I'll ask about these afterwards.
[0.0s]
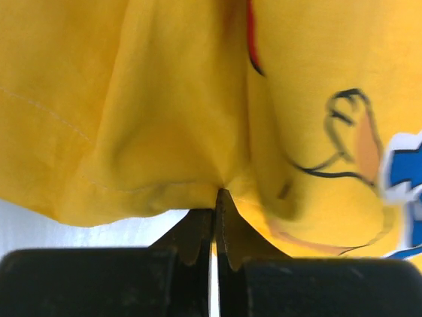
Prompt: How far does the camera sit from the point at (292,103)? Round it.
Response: roughly 11 centimeters

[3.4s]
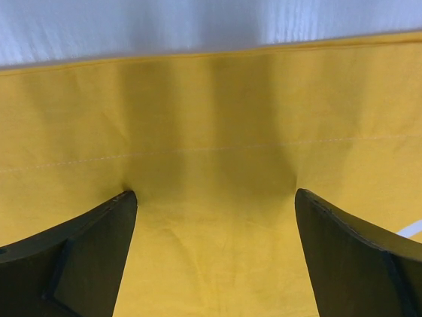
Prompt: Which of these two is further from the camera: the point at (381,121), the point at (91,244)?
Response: the point at (381,121)

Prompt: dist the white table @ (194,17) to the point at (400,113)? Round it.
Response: roughly 10 centimeters

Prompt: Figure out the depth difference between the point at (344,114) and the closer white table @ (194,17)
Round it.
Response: roughly 2 centimeters

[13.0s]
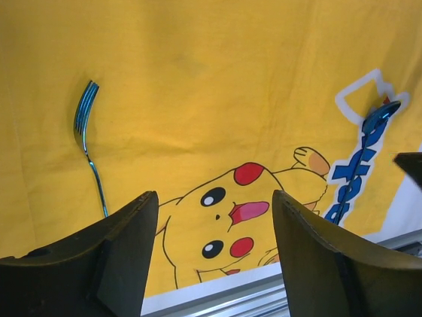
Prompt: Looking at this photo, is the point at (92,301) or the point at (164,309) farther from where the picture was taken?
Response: the point at (164,309)

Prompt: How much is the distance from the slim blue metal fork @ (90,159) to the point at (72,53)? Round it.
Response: roughly 8 centimeters

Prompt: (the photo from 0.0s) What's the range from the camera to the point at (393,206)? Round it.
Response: roughly 16 centimeters

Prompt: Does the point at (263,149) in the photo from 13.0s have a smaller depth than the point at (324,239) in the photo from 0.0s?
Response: nope

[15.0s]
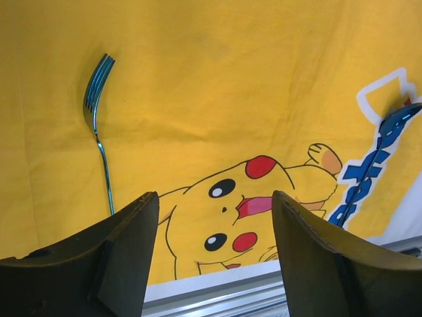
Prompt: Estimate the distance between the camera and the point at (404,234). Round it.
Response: roughly 56 centimeters

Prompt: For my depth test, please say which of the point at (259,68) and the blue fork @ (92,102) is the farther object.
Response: the point at (259,68)

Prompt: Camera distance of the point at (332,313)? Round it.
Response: roughly 7 centimeters

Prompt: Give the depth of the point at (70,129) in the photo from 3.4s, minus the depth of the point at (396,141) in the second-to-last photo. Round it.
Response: -28 centimeters

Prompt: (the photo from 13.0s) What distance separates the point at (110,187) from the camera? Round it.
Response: roughly 26 centimeters

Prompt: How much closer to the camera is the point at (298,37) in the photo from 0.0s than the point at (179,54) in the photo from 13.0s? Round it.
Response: 13 centimeters

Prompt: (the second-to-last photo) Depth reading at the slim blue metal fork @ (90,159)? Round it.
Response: roughly 24 centimeters

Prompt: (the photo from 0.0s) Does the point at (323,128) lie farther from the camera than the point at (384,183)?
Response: nope

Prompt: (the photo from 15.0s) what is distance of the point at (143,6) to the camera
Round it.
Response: roughly 19 centimeters

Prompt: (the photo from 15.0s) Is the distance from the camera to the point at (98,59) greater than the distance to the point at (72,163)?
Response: nope

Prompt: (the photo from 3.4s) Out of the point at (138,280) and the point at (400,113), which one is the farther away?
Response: the point at (138,280)

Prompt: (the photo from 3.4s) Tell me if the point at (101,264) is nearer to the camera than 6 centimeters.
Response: nope

